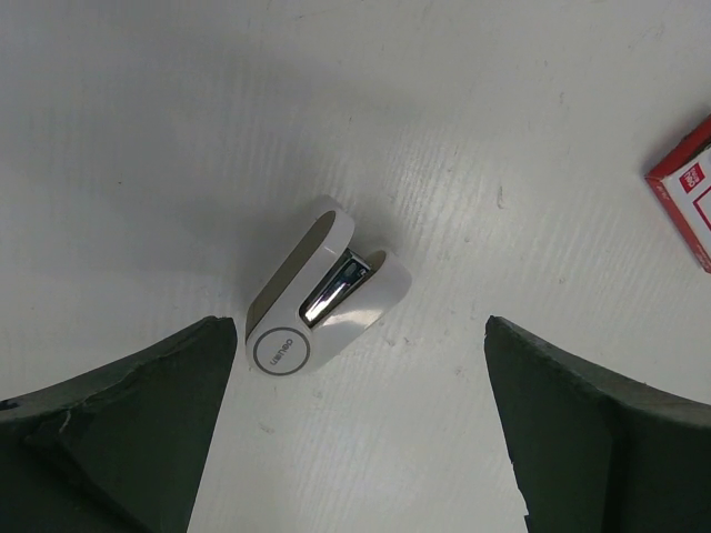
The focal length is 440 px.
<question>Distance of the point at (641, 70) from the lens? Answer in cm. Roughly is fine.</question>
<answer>17 centimeters</answer>
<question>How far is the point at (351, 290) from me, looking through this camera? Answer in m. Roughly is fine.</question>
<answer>0.16 meters</answer>
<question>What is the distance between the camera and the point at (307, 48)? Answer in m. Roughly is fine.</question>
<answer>0.15 meters</answer>
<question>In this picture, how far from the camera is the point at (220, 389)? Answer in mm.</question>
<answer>139 millimeters</answer>
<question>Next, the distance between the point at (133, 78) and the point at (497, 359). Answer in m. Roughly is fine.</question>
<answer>0.15 meters</answer>
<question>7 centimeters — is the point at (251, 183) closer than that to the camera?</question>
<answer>No</answer>
